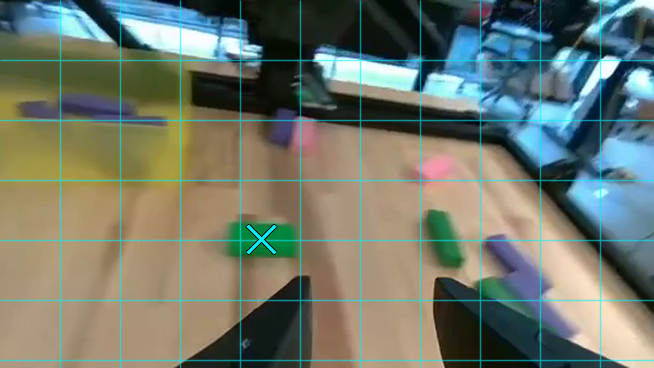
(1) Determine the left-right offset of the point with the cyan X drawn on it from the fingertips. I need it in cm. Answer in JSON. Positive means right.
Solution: {"right_cm": -8.3}
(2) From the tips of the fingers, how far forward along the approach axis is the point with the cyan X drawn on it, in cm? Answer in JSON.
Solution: {"answer_cm": 22.7}
